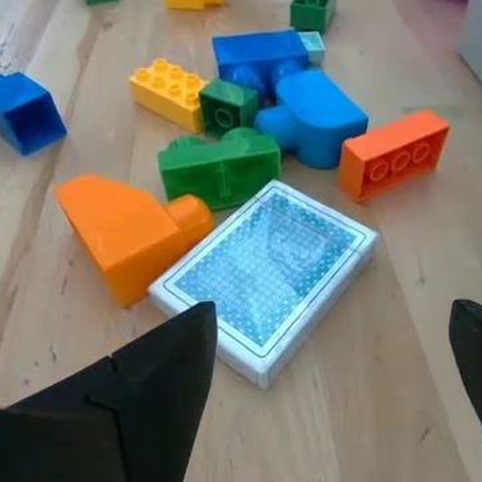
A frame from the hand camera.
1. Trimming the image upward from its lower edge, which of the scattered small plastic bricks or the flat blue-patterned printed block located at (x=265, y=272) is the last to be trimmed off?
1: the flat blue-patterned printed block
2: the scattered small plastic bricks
2: the scattered small plastic bricks
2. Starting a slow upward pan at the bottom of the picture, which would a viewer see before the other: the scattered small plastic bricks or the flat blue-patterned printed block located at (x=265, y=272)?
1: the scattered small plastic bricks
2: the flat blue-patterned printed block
2: the flat blue-patterned printed block
